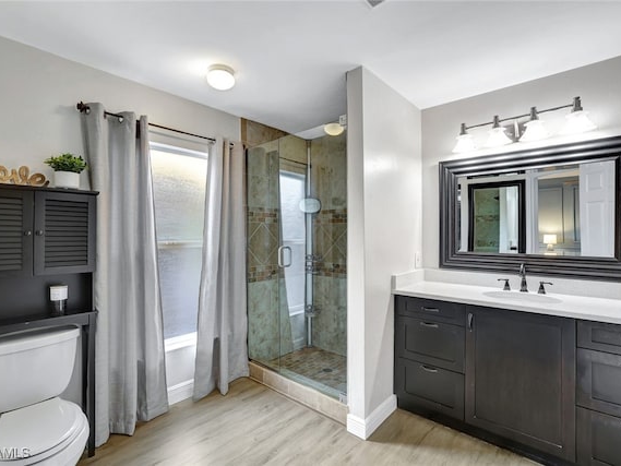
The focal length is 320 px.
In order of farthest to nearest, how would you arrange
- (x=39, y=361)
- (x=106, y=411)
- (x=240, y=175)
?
1. (x=240, y=175)
2. (x=106, y=411)
3. (x=39, y=361)

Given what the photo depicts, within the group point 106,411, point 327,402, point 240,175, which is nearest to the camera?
point 106,411

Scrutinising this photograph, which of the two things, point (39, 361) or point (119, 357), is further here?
point (119, 357)

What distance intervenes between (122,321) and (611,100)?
3483 mm

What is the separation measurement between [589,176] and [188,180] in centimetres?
294

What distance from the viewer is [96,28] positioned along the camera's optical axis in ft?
5.57

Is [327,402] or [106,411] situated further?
[327,402]

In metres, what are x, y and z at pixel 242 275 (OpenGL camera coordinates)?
(-0.62, -0.39, -2.92)

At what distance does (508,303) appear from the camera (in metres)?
1.99

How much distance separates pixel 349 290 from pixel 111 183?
1.75m

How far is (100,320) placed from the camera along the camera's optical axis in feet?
6.45

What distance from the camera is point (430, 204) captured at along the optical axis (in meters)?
2.86

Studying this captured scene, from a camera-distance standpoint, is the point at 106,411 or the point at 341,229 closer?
the point at 106,411

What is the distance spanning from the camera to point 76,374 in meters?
2.02

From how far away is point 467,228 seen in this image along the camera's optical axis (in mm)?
2667

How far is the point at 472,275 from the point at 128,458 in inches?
106

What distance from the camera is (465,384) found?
2163mm

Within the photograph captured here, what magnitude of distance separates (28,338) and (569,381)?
2.95 meters

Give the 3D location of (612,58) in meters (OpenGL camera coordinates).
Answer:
(1.89, 1.09, -2.06)

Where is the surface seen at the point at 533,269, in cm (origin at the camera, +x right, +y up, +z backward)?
(161, -26, -237)

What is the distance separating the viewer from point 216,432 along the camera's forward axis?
215 cm

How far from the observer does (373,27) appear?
1.73m

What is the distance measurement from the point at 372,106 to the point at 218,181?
1.36m
